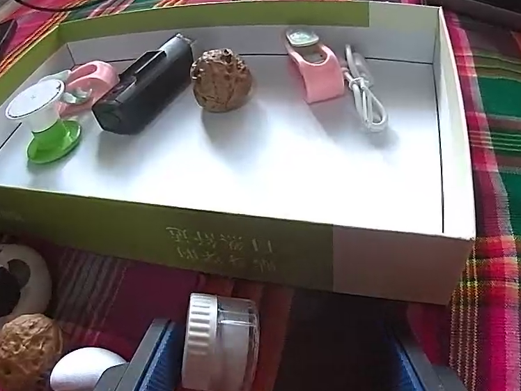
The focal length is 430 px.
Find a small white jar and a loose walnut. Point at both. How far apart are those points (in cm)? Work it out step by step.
Small white jar: at (220, 344), depth ≈ 10.3 cm
Loose walnut: at (24, 362), depth ≈ 10.6 cm
Gap in the image plane ≈ 6.2 cm
Depth gap = 10.6 - 10.3 = 0.3 cm
Total distance = √(gap in the image plane² + depth gap²) = √(6.2² + 0.3²) = 6.2 cm
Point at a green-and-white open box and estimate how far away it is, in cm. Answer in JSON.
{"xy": [389, 259], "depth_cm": 11.5}
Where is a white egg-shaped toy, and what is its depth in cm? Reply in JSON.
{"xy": [37, 284], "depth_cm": 13.7}
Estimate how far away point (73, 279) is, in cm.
15.3
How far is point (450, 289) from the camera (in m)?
0.121
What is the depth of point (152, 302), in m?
0.143
